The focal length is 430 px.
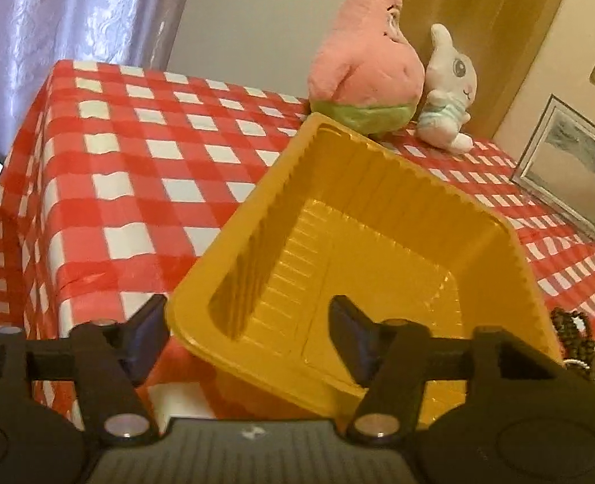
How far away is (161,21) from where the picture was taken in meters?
1.128

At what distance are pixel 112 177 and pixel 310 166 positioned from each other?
0.492ft

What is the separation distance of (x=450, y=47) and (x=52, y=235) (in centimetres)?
59.9

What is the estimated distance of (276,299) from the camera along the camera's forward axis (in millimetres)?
261

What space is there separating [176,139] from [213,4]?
752mm

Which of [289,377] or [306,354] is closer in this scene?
[289,377]

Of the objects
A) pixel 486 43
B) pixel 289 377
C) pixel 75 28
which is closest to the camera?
pixel 289 377

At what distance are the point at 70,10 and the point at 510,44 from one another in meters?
1.180

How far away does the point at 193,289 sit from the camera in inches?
5.98

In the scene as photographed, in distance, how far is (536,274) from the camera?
0.452 meters

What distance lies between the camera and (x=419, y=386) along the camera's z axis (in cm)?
7.7

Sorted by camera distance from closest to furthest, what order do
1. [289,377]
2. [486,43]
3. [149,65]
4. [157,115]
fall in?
[289,377] → [157,115] → [486,43] → [149,65]

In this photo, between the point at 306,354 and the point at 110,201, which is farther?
the point at 110,201

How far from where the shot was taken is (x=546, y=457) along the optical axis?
51mm

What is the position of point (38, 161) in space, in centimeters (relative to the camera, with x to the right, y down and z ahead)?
(-23.3, -6.9, 33.0)

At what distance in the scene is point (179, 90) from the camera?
1.425ft

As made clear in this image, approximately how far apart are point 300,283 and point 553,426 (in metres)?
0.229

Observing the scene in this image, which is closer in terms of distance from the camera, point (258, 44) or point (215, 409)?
point (215, 409)

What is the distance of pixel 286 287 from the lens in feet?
0.897

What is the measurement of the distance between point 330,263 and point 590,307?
390mm

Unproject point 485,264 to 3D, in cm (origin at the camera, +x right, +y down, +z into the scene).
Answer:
(16.1, 2.2, 34.1)

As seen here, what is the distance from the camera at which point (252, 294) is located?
230 mm

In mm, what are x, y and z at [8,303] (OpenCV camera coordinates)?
(-436, 105, 541)
